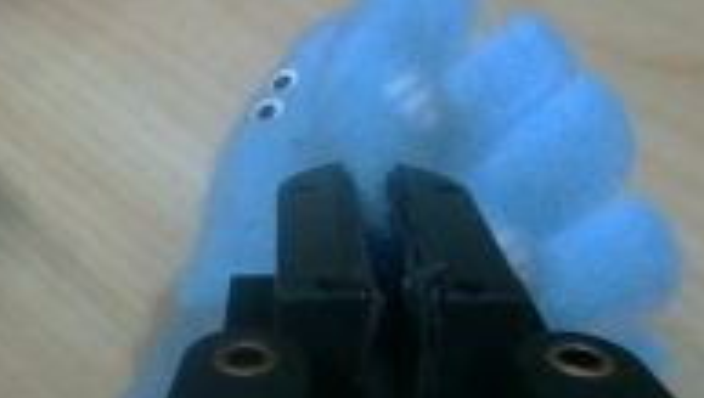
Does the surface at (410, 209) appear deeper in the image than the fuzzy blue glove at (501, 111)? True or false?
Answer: False
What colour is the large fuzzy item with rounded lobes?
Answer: light blue
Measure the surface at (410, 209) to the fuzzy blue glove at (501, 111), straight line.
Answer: 4.6 centimetres
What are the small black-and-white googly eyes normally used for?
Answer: decorating toys and crafts
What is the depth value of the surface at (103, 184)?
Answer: 21.7 centimetres
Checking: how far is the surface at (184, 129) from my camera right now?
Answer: 22.7 centimetres
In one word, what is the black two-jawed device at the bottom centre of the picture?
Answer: gripper
